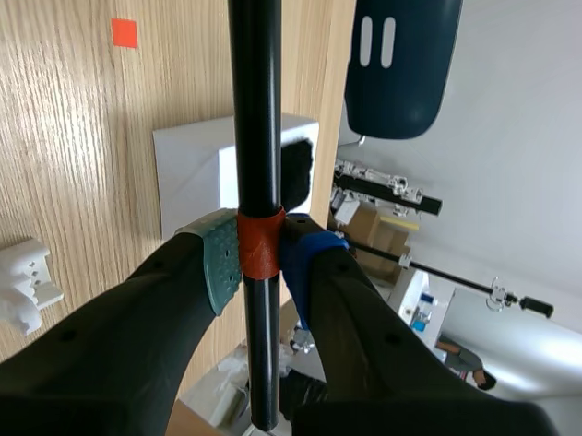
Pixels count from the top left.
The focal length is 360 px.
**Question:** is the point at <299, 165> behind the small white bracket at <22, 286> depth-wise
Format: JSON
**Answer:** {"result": true}

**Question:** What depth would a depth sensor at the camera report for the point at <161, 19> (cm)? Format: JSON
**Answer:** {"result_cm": 29}

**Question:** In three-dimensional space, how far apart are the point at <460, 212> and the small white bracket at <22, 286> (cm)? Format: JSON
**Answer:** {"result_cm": 211}

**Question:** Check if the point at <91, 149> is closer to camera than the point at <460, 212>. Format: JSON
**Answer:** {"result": true}

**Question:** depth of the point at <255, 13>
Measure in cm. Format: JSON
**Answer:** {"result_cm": 9}

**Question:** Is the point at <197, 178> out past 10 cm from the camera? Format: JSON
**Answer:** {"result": true}

